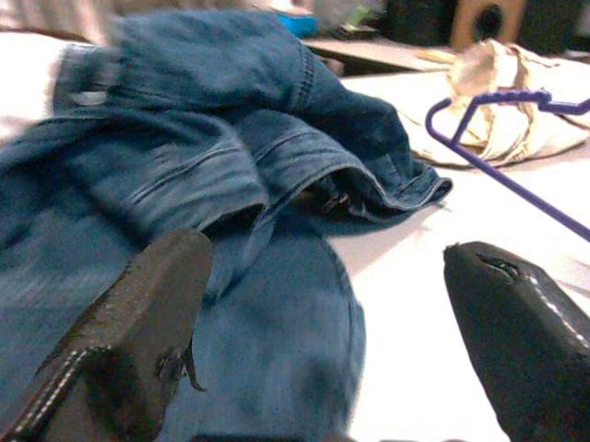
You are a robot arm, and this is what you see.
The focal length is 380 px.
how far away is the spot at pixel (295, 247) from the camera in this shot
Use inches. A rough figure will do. ~9 in.
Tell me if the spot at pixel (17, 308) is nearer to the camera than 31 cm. Yes.
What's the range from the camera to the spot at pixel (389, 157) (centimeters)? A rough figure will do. ~29 cm.
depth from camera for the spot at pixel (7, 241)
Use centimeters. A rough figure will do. ~16 cm.
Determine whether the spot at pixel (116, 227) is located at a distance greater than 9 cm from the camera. Yes.
